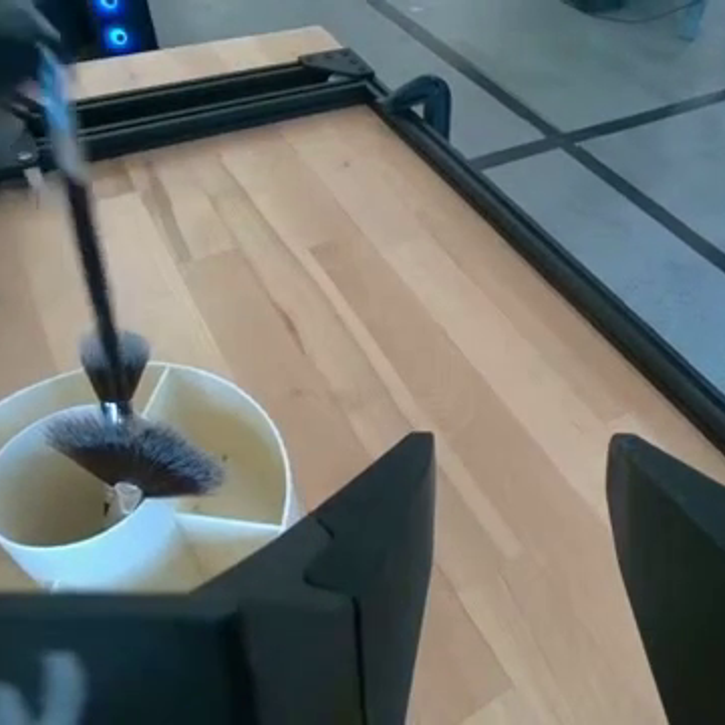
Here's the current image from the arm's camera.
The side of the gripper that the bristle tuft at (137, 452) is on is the left.
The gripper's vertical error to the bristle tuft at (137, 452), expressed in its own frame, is 53 mm down.
